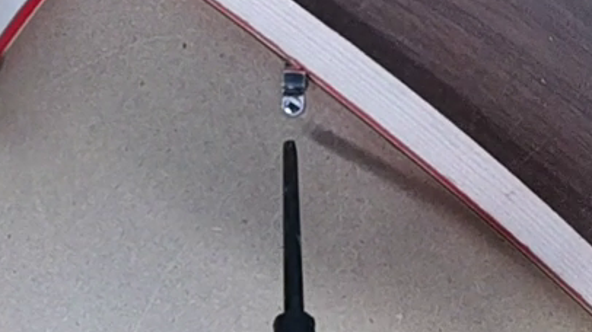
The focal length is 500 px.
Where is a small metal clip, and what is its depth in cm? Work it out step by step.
Position in the image: (295, 76)
Edge pixels: (293, 117), (295, 69)
Size in the image = √((295 − 293)² + (117 − 69)²) = 48 px
Real size ≈ 1.7 cm
Distance from the camera = focal length × real size / size in the image = 500 × 1.7 / 48 = 17.7 cm
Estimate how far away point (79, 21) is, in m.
0.183
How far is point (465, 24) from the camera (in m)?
0.177
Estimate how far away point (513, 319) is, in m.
0.155
